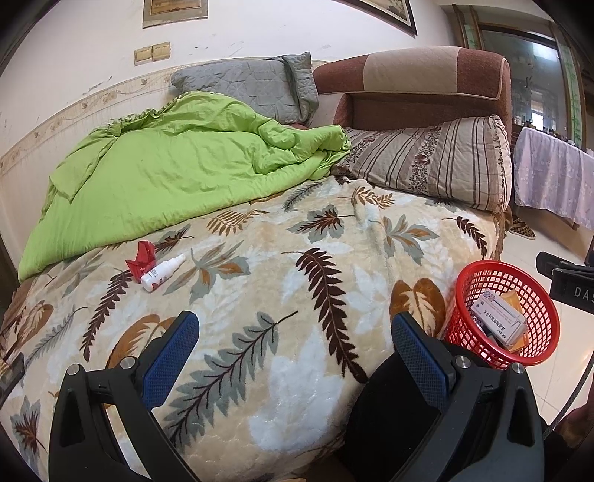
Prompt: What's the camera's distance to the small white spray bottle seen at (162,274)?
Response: 34.1 centimeters

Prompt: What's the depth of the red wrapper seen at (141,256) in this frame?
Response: 37.1 centimeters

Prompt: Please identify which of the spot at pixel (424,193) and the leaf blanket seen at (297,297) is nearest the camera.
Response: the leaf blanket seen at (297,297)

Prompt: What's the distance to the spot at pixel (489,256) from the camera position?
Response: 36.2 centimeters

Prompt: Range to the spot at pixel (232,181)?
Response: 66.4 centimeters

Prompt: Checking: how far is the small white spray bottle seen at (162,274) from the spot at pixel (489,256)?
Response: 65.1 centimeters

